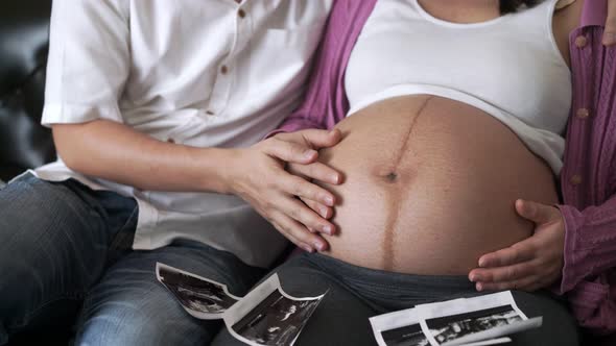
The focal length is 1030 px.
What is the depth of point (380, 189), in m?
1.27
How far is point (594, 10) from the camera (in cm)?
135.3
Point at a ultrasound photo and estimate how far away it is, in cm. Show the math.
Location: (196, 292)
Opposite edges: (157, 271), (227, 309)
Span in the image = sqrt((227 - 157)^2 + (309 - 271)^2) = 80 px
Actual span ≈ 10.0 cm
Depth = focal length * actual span / span in the image = 1030 * 10.0 / 80 = 128.8 cm
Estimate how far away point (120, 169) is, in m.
1.40
